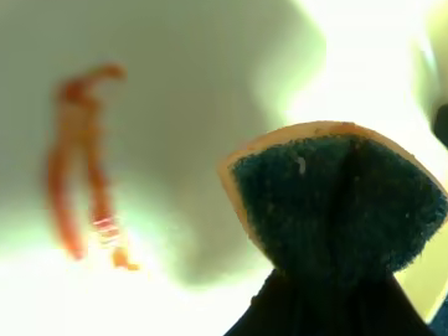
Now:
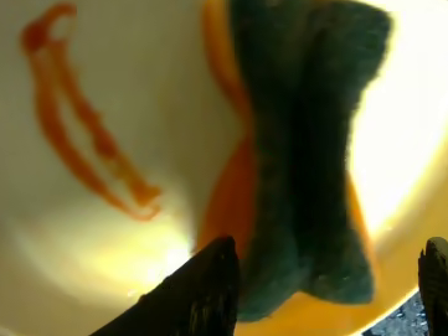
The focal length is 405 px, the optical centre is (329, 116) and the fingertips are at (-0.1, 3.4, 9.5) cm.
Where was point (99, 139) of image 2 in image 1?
[100, 205]
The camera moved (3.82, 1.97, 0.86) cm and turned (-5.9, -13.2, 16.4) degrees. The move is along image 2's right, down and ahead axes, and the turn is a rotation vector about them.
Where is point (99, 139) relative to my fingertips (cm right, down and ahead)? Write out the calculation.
Match in image 1: (100, 205)
Lens distortion: small
Corrected for the turn = (100, 205) rotated by (5.9, 13.2, -16.4) degrees = (237, 199)
Disparity in x = 237 − 99 = 138 px
Pixels from centre = 237 − 329 = -92 px
Depth = (focal length × move right − pixels from centre × move ahead) ÷ disparity = (405 × 3.82 − (-92) × 0.86) ÷ 138 = (1547.1 − (-79.12)) ÷ 138 = 1626.22 ÷ 138 = 11.8 cm
Right of the camera = (x − centre x) × depth ÷ focal length = (99 − 329) × 11.8 ÷ 405 = -6.7 cm
Down from the camera = (y − centre y) × depth ÷ focal length = (139 − 116) × 11.8 ÷ 405 = 0.7 cm
From the fingertips = (right, down, depth) − fingertips = (-6.7, 0.7, 11.8) − (-0.1, 3.4, 9.5) = (-6.6, -2.7, 2.3) cm
If I closed now, would that point be between the fingertips? no
